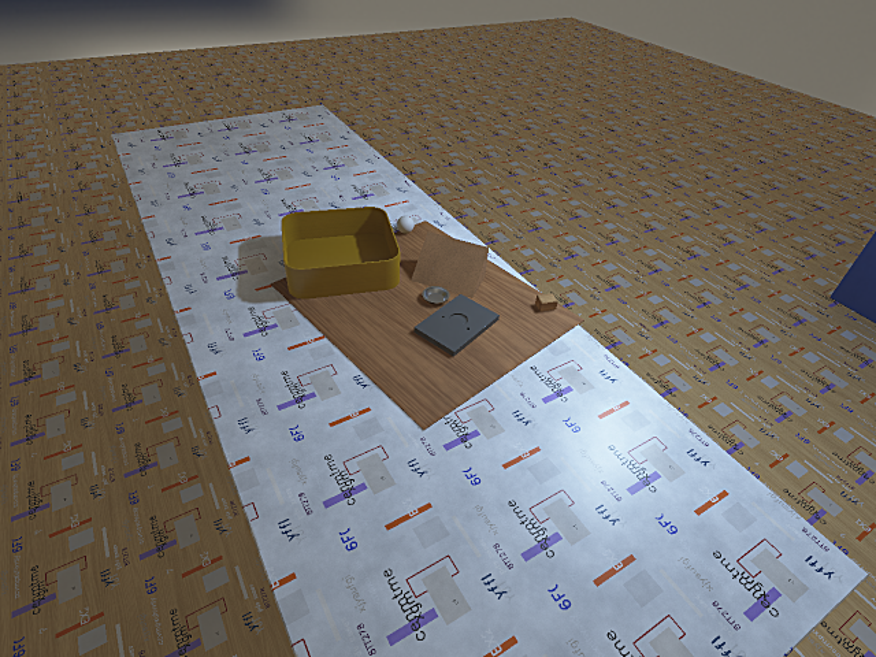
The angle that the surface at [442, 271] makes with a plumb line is 48°.
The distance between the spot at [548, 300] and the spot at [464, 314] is 7 in.
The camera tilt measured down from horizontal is 42°.
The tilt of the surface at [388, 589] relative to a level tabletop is 0°.
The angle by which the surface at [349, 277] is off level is 90°.
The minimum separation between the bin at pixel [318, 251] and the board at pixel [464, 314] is 5 in.
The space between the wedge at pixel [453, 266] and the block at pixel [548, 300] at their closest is 5 in.
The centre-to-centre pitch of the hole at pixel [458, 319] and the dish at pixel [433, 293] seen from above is 3 in.
